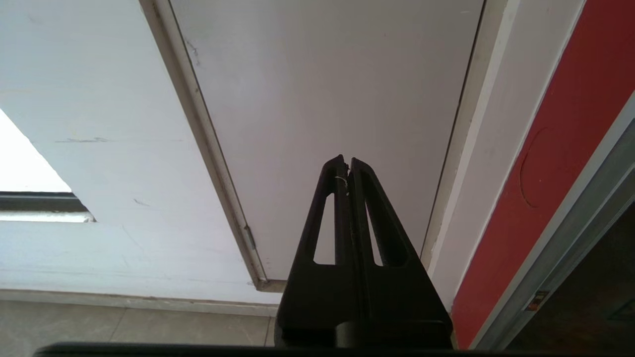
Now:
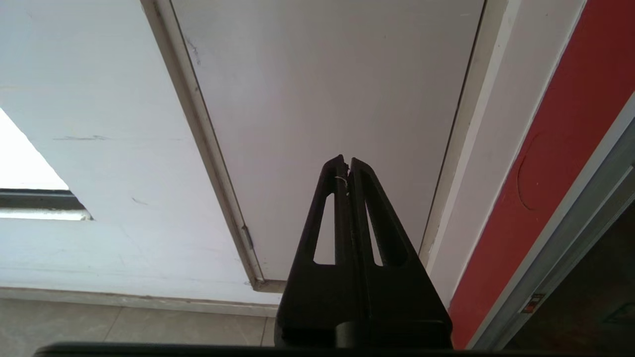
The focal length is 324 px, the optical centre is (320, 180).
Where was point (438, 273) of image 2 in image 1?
[441, 272]
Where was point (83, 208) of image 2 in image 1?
[86, 210]
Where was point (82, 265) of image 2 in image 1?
[85, 266]
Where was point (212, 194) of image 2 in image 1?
[213, 194]
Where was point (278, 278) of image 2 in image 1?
[280, 278]
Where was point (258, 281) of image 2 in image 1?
[261, 281]
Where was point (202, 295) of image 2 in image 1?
[205, 295]
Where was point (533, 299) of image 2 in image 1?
[536, 297]
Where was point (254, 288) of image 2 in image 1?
[257, 288]
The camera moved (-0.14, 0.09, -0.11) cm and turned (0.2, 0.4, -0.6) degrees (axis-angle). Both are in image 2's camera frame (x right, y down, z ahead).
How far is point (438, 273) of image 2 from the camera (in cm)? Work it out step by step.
Same point in image 1: (441, 272)
Lens distortion: small
Without the rotation = (441, 272) rotated by (-0.2, -0.4, 0.6) degrees = (438, 274)
Disparity in y = 274 − 273 = 1 px, too small to triangulate
Estimated depth ≈ 94.8 cm
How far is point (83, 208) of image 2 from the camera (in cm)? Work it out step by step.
Same point in image 1: (86, 210)
Lens distortion: small
Without the rotation = (86, 210) rotated by (-0.2, -0.4, 0.6) degrees = (82, 209)
Disparity in x = 82 − 83 = -1 px, too small to triangulate
Estimated depth ≈ 95.0 cm
